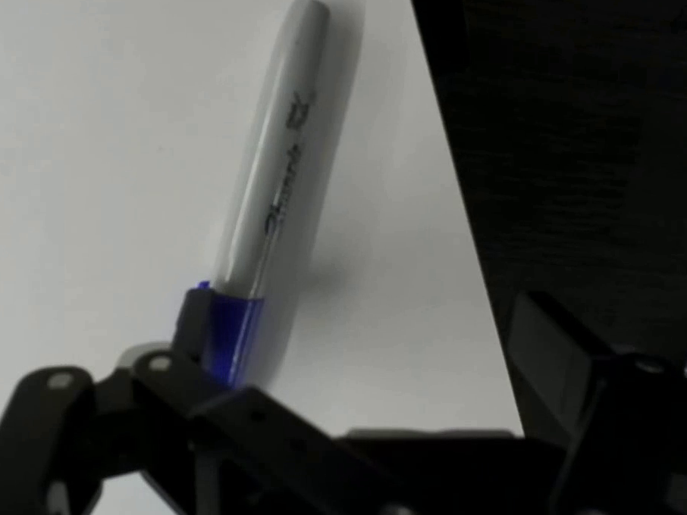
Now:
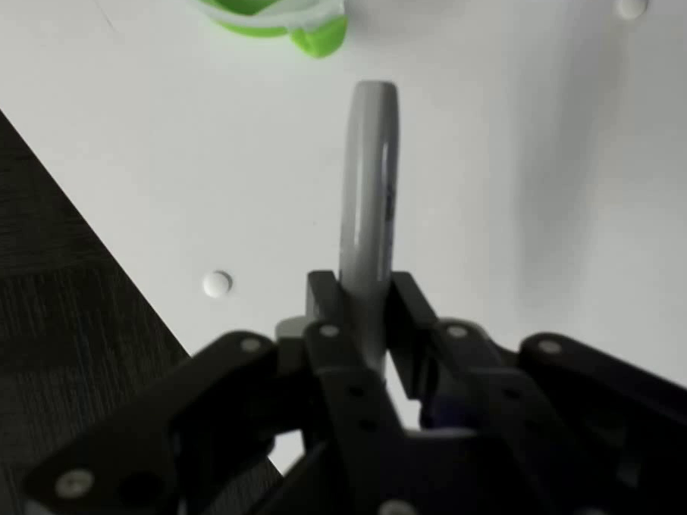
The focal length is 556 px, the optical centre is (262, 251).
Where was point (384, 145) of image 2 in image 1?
moved
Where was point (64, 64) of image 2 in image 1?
out of view
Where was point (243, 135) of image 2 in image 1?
out of view
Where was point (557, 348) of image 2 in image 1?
on the gripper
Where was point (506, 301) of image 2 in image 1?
[24, 349]
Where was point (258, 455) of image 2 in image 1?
on the gripper
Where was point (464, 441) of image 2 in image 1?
on the gripper
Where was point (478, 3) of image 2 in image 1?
out of view
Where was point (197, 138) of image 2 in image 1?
out of view
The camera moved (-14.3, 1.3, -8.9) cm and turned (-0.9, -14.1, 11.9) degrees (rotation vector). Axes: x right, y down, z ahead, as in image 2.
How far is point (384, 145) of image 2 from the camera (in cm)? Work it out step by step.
Match in image 1: it moved, so can't triangulate
Depth ≈ 15.1 cm
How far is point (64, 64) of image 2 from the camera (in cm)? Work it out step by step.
Match in image 1: out of view, so can't triangulate
Depth ≈ 25.2 cm
